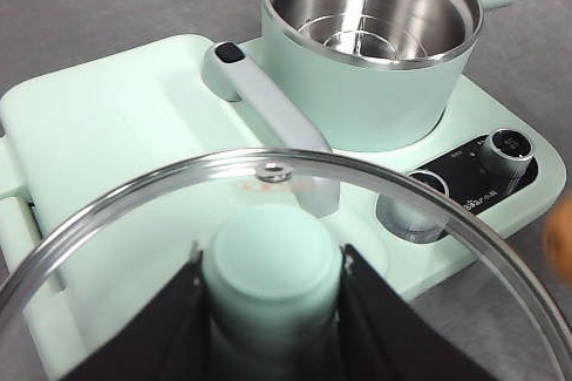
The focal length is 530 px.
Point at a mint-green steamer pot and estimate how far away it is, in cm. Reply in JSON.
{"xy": [373, 26], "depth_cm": 45.0}
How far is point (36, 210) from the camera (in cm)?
32.2
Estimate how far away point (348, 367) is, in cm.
9.8
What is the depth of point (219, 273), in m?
0.107
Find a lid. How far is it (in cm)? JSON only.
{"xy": [239, 219], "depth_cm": 11.7}
